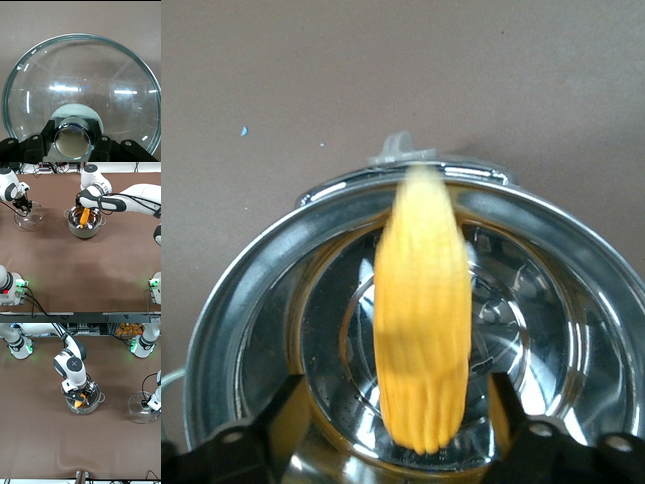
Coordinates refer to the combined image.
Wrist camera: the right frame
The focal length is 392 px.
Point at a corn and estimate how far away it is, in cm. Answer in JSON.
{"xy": [420, 322], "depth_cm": 17.7}
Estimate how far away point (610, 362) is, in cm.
19.0
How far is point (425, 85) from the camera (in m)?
0.281
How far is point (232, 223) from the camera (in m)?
0.309
